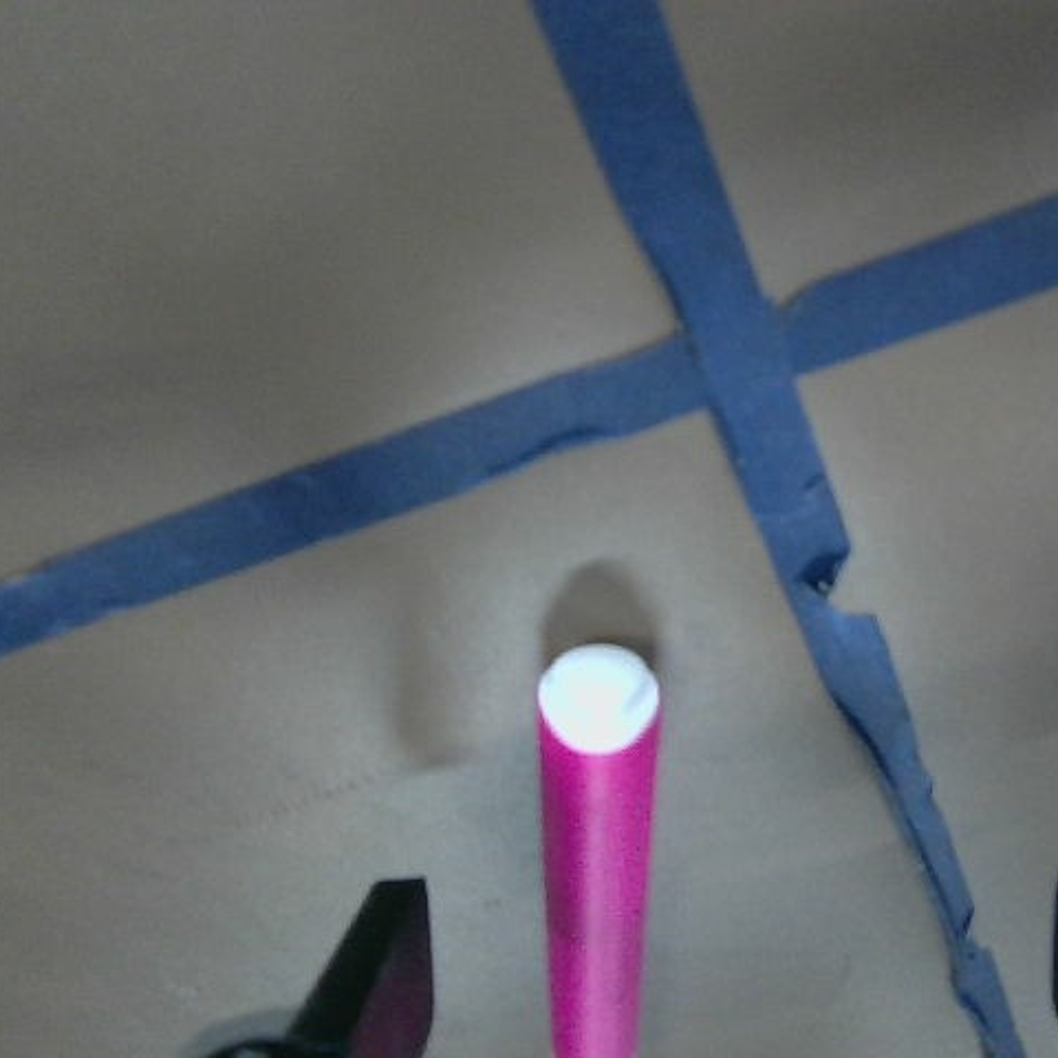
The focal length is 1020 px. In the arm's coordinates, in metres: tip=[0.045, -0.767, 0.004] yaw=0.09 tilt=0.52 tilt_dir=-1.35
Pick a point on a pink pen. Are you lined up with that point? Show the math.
Pink pen: at (596, 849)
Where the gripper would land: (733, 871)
Gap right in the picture ≈ -0.022 m
Gap up in the picture ≈ 0.026 m
Picture right, in the arm's axes = (cos(yaw), sin(yaw)) = (cos(0.09), sin(0.09)) = (0.996, 0.090)
Picture up, in the arm's axes = (-sin(yaw), cos(yaw)) = (-0.090, 0.996)
Move = gap right · picture right + gap up · picture up = -0.022 · (0.996, 0.090) + 0.026 · (-0.090, 0.996) = (-0.024, 0.024) m
New position = tip + move = (0.045, -0.767) + (-0.024, 0.024) = (0.021, -0.743) m
Distance to move = √((-0.024)² + 0.024²) = 0.034 m
Lined up (within 0.02 m)? 0.034 ≥ 0.02, so no
